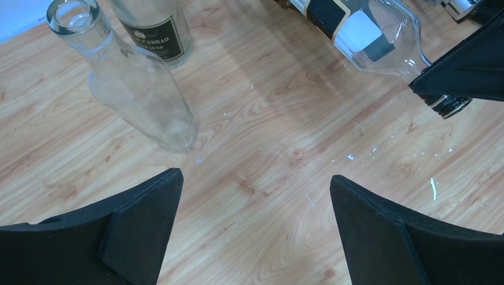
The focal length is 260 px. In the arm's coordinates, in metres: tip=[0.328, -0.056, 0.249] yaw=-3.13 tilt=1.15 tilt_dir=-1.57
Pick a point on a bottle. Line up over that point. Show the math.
Bottle: pixel (132, 84)
Where the gripper would land: (254, 200)
Gap right in the image: about -0.100 m
Gap up in the image: about 0.077 m
Image right, in the arm's axes = (cos(yaw), sin(yaw)) = (cos(-3.13), sin(-3.13)) = (-1.000, -0.012)
Image up, in the arm's axes = (-sin(yaw), cos(yaw)) = (0.012, -1.000)
Move = gap right * image right + gap up * image up = -0.100 * (-1.000, -0.012) + 0.077 * (0.012, -1.000) = (0.101, -0.076) m
Goal = tip + move = (0.328, -0.056) + (0.101, -0.076) = (0.429, -0.132) m
Distance to move = sqrt(0.101^2 + (-0.076)^2) = 0.126 m
Already lined up (within 0.02 m)? 0.126 >= 0.02, so no
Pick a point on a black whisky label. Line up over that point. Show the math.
Black whisky label: pixel (156, 38)
Where the gripper would land: (254, 200)
Gap right in the image: about -0.134 m
Gap up in the image: about 0.201 m
Image right, in the arm's axes = (cos(yaw), sin(yaw)) = (cos(-3.13), sin(-3.13)) = (-1.000, -0.012)
Image up, in the arm's axes = (-sin(yaw), cos(yaw)) = (0.012, -1.000)
Move = gap right * image right + gap up * image up = -0.134 * (-1.000, -0.012) + 0.201 * (0.012, -1.000) = (0.136, -0.199) m
Goal = tip + move = (0.328, -0.056) + (0.136, -0.199) = (0.464, -0.255) m
Distance to move = sqrt(0.136^2 + (-0.199)^2) = 0.241 m
Already lined up (within 0.02 m)? 0.241 >= 0.02, so no
